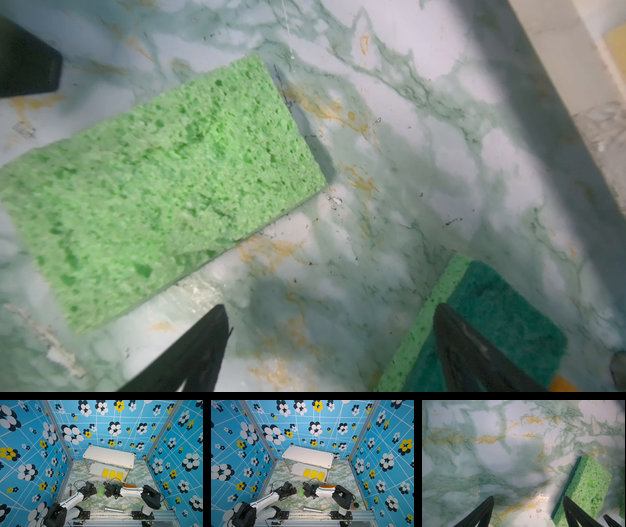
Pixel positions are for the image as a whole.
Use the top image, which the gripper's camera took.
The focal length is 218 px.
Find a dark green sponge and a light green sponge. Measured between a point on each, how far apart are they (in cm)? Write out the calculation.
Dark green sponge: at (491, 315), depth ≈ 11.1 cm
Light green sponge: at (162, 189), depth ≈ 9.3 cm
Difference across the image ≈ 16.5 cm
Depth difference = 11.1 - 9.3 = 1.8 cm
Straight-line distance = sqrt(difference across the image^2 + depth difference^2) = sqrt(16.5^2 + 1.8^2) = 16.6 cm
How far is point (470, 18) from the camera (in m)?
0.153
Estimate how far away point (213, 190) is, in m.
0.097
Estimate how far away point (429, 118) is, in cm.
14.1
